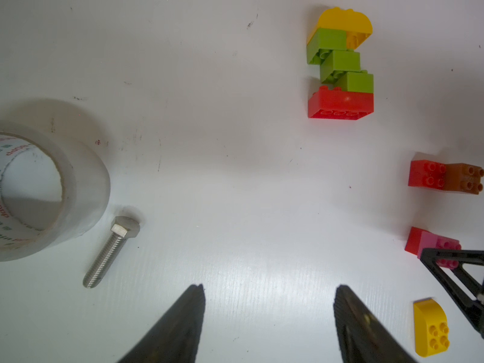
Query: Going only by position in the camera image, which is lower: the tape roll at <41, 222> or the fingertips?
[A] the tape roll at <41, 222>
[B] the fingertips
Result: [B] the fingertips
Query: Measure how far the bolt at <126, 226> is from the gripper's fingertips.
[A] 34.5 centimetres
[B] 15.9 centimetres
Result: [B] 15.9 centimetres
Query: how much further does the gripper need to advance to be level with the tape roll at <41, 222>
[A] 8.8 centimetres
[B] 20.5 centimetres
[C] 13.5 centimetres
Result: [A] 8.8 centimetres
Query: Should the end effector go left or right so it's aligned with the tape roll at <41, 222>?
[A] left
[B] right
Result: [A] left
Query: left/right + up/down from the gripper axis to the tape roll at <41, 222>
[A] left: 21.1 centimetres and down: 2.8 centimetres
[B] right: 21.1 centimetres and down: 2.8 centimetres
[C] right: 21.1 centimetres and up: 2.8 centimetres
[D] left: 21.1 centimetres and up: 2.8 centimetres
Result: [A] left: 21.1 centimetres and down: 2.8 centimetres
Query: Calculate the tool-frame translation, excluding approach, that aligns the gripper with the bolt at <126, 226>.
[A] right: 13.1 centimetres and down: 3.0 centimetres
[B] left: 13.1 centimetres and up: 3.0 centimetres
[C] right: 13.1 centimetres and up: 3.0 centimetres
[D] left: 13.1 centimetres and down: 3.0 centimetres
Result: [D] left: 13.1 centimetres and down: 3.0 centimetres
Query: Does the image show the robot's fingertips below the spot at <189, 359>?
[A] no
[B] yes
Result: [A] no
